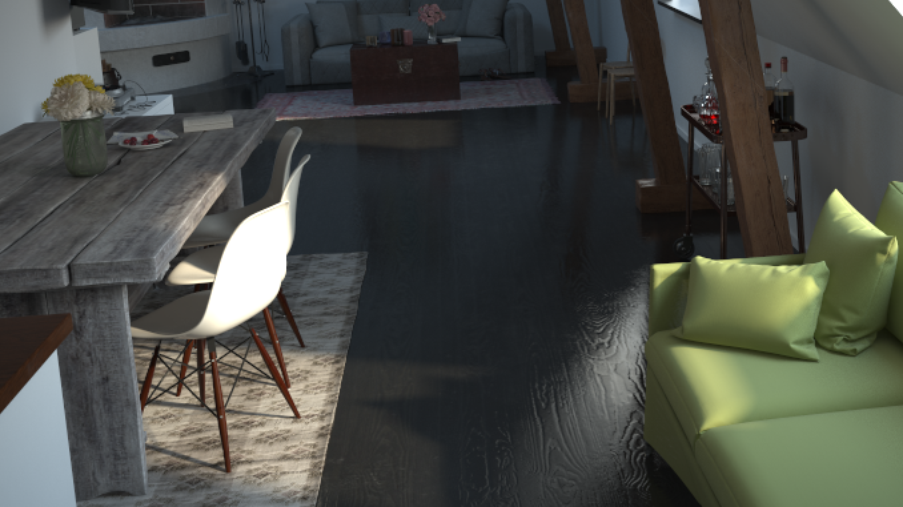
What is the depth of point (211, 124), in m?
5.107
